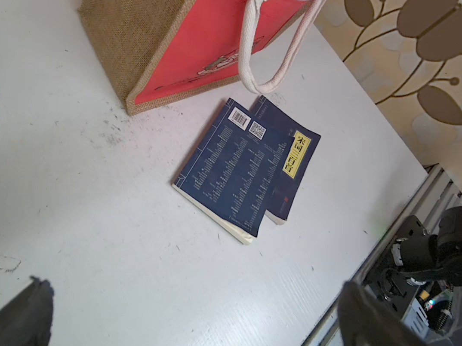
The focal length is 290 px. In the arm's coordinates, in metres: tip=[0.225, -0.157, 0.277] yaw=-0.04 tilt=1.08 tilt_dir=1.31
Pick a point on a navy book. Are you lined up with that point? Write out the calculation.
Navy book: pixel (229, 171)
Spot straight below the gripper: (99, 320)
Gap right in the image ~ 0.151 m
Gap up in the image ~ 0.176 m
Image right, in the arm's axes = (cos(yaw), sin(yaw)) = (cos(-0.04), sin(-0.04)) = (0.999, -0.040)
Image up, in the arm's axes = (-sin(yaw), cos(yaw)) = (0.040, 0.999)
Move = gap right * image right + gap up * image up = 0.151 * (0.999, -0.040) + 0.176 * (0.040, 0.999) = (0.158, 0.170) m
Target = tip + move = (0.225, -0.157) + (0.158, 0.170) = (0.383, 0.013) m
Length of the move = sqrt(0.158**2 + 0.170**2) = 0.232 m
Lined up (within 0.02 m)? 0.232 >= 0.02, so no
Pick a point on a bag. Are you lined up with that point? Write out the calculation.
Bag: pixel (178, 15)
Spot straight below the gripper: (99, 320)
Gap right in the image ~ 0.013 m
Gap up in the image ~ 0.246 m
Image right, in the arm's axes = (cos(yaw), sin(yaw)) = (cos(-0.04), sin(-0.04)) = (0.999, -0.040)
Image up, in the arm's axes = (-sin(yaw), cos(yaw)) = (0.040, 0.999)
Move = gap right * image right + gap up * image up = 0.013 * (0.999, -0.040) + 0.246 * (0.040, 0.999) = (0.023, 0.245) m
Target = tip + move = (0.225, -0.157) + (0.023, 0.245) = (0.248, 0.088) m
Length of the move = sqrt(0.023**2 + 0.245**2) = 0.246 m
Lined up (within 0.02 m)? 0.246 >= 0.02, so no
